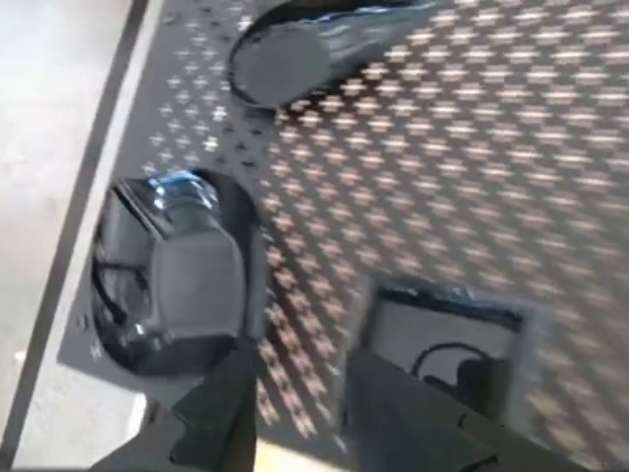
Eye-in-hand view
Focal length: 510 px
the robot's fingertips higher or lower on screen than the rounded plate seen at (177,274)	Lower.
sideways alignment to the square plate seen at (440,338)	Right by 5 centimeters.
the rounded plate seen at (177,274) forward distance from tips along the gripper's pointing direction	9 centimeters.
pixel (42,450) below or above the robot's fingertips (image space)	Below.
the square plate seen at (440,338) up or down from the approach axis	Down.
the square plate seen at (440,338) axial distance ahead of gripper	6 centimeters.
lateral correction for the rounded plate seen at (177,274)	Left.
